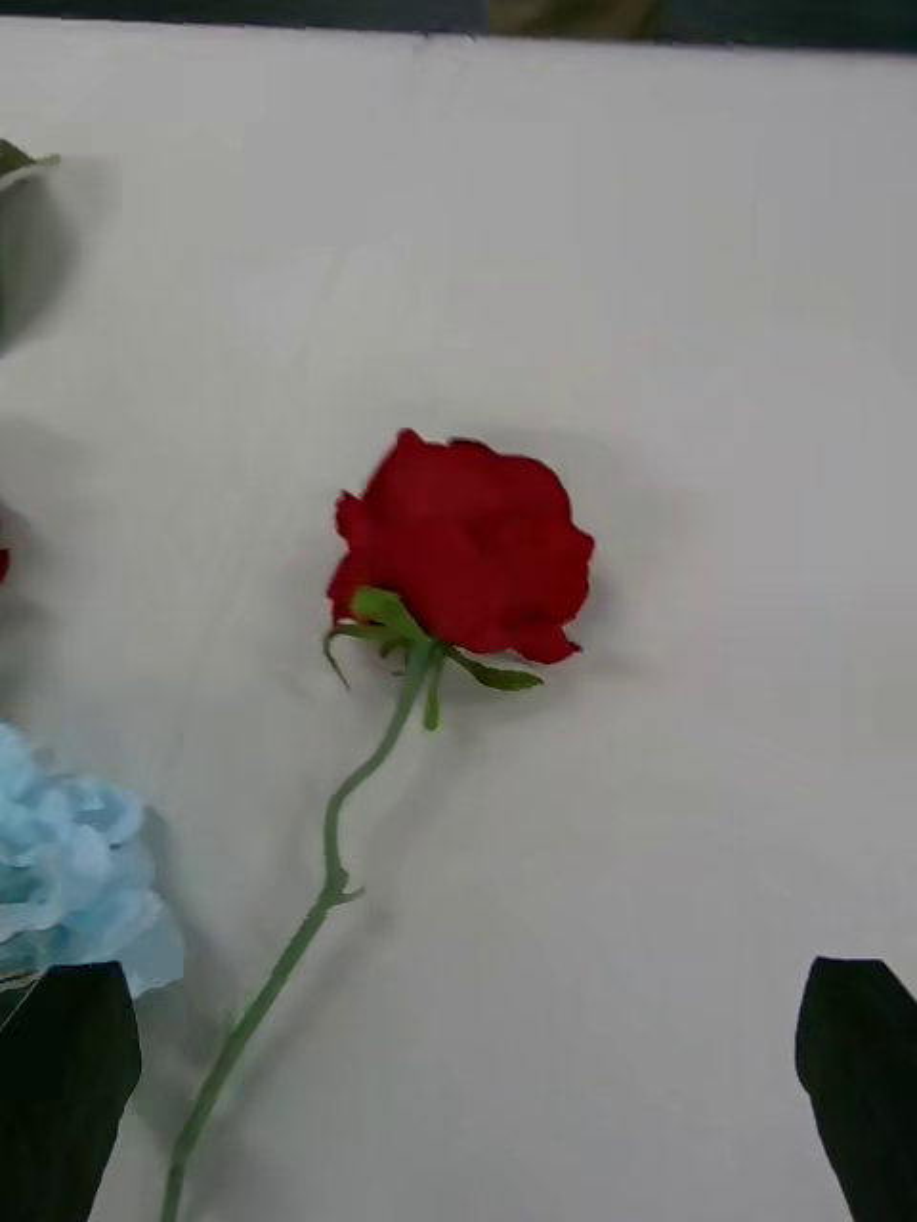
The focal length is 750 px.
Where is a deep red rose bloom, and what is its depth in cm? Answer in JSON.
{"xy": [469, 545], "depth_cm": 20.8}
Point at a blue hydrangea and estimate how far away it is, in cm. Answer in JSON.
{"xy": [71, 867], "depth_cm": 23.2}
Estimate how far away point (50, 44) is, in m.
0.38
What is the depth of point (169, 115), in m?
0.35
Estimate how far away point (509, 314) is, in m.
0.29
